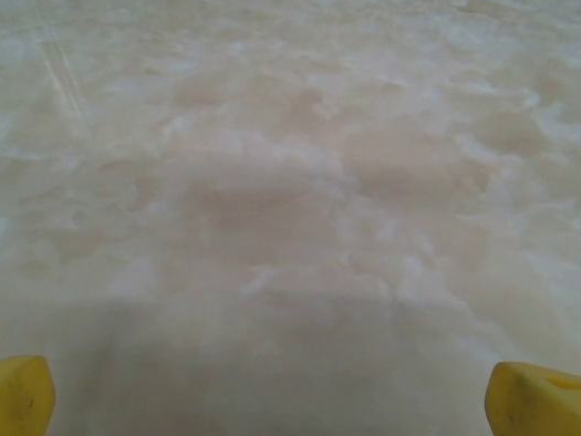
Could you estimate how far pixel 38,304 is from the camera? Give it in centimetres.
roughly 16.1 centimetres
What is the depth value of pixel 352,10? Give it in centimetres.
roughly 32.1 centimetres
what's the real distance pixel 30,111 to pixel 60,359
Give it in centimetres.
roughly 15.4 centimetres
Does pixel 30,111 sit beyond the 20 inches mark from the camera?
no
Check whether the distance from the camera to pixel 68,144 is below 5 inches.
no
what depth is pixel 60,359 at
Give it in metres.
roughly 0.149 metres
